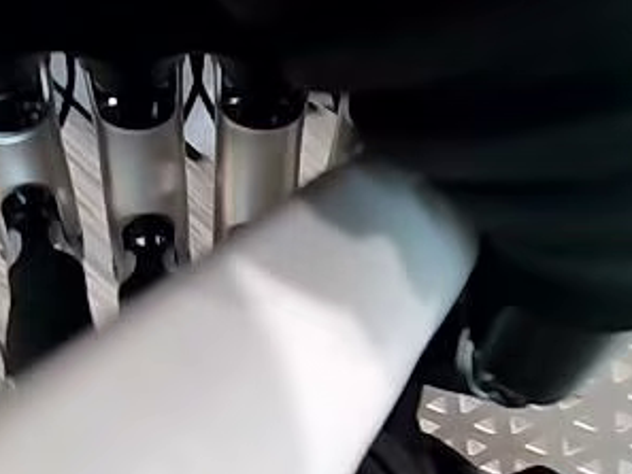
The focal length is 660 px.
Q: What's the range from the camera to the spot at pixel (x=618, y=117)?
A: 0.070 metres
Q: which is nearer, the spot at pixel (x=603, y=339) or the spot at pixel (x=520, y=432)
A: the spot at pixel (x=603, y=339)
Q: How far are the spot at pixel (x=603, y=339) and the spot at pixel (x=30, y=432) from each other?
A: 0.076 metres
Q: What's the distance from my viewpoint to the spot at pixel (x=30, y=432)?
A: 0.050 metres
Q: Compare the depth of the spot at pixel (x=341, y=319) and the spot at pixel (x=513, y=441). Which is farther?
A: the spot at pixel (x=513, y=441)
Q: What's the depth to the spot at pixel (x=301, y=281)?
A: 0.068 metres
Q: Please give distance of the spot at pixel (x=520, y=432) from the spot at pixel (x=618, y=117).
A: 0.198 metres
